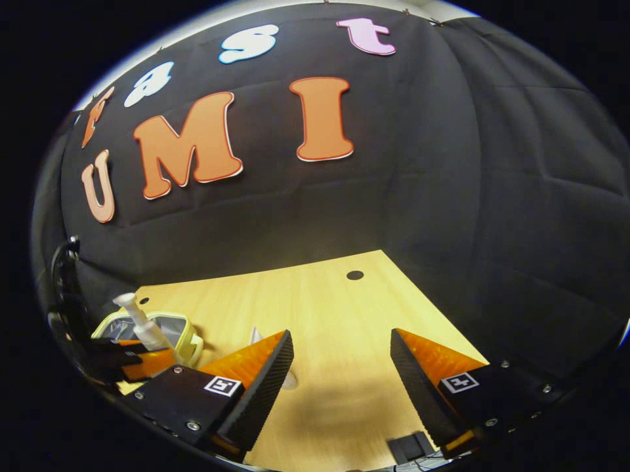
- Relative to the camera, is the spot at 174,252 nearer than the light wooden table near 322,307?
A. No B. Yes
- A.
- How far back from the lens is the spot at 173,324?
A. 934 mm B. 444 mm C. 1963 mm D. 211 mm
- B.
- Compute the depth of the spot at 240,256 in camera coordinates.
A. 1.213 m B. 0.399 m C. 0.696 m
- C.
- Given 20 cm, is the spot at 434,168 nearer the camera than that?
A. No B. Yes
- A.
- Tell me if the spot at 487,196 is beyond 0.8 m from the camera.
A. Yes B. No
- B.
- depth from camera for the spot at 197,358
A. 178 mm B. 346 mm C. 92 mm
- B.
